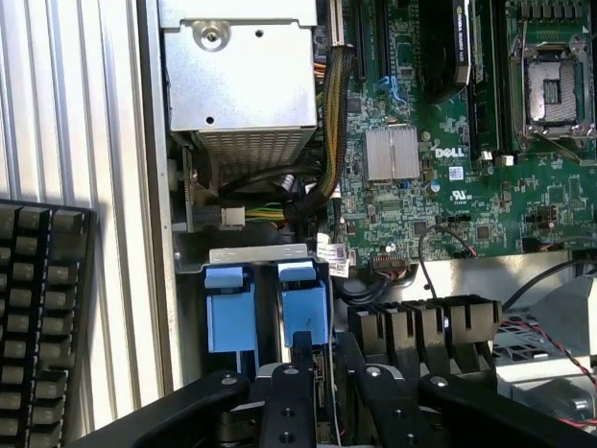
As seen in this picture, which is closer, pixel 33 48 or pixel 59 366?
pixel 59 366

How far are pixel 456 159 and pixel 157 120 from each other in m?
0.264

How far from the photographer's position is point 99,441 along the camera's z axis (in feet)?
0.243

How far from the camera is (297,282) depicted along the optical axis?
0.587 feet

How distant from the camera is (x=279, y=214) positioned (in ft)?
0.796

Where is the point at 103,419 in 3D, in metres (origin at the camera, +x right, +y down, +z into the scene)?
(-0.169, 0.170, 0.320)

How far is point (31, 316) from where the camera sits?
279 millimetres

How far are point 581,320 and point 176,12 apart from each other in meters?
0.313

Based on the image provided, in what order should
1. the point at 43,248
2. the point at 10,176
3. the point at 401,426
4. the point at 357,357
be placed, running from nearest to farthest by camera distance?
the point at 401,426
the point at 357,357
the point at 43,248
the point at 10,176

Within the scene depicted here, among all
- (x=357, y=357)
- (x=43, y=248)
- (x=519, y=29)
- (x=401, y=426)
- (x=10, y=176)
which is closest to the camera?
(x=401, y=426)

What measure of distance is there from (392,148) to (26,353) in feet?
1.073

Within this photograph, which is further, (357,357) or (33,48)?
(33,48)

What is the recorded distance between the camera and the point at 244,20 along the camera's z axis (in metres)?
0.161

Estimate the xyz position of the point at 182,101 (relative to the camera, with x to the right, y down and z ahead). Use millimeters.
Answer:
(-49, -52, 159)

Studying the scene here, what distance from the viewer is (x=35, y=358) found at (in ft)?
0.923

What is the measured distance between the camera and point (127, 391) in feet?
1.053

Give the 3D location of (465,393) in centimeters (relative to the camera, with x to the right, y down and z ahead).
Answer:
(4.2, 4.2, 9.3)

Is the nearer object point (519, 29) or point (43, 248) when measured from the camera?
point (43, 248)

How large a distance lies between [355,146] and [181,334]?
219 millimetres

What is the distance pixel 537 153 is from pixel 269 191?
245 mm

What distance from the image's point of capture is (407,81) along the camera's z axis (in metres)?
0.324

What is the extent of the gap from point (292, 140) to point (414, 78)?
0.190 meters

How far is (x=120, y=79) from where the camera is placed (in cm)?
31.9
